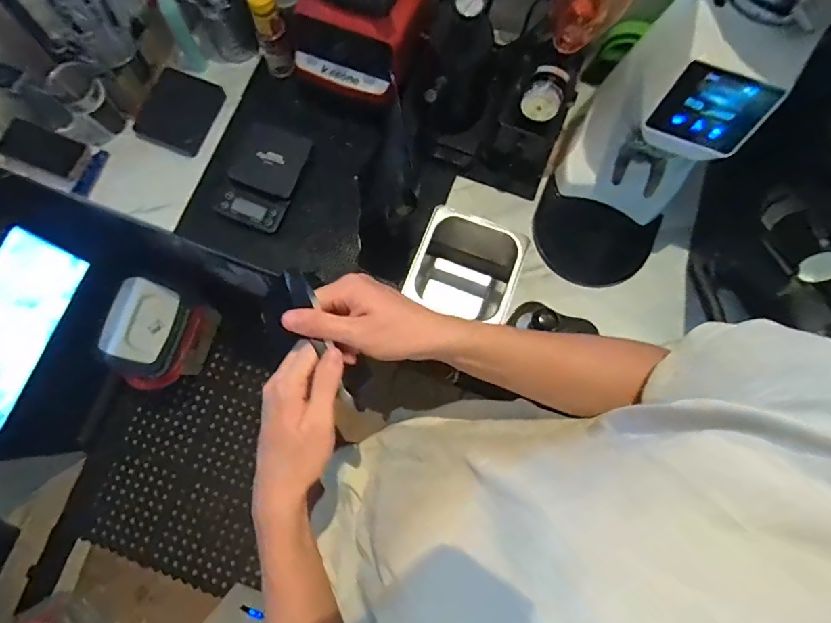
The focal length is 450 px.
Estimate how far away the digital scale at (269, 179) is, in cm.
83.2
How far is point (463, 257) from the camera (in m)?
0.705
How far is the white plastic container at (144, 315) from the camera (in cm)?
121.9
